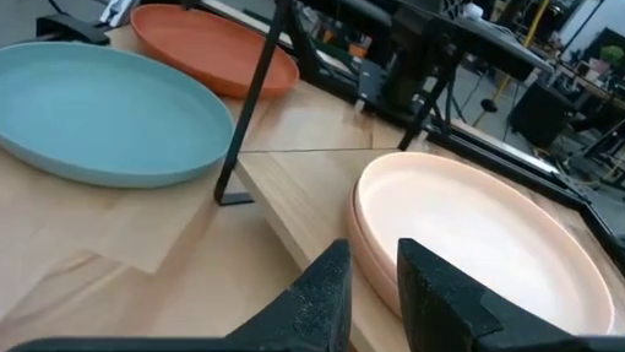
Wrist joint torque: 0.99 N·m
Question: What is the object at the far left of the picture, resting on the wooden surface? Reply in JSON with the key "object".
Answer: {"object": "blue plate"}

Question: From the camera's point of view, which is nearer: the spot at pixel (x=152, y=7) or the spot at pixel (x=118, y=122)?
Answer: the spot at pixel (x=118, y=122)

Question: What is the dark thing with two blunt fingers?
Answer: It is the robot's gripper.

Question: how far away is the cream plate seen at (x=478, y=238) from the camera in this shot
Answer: 0.281 m

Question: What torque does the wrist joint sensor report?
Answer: 0.99 N·m

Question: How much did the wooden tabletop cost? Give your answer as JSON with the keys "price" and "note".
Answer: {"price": null, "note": "The photo can't show what the tabletop cost."}

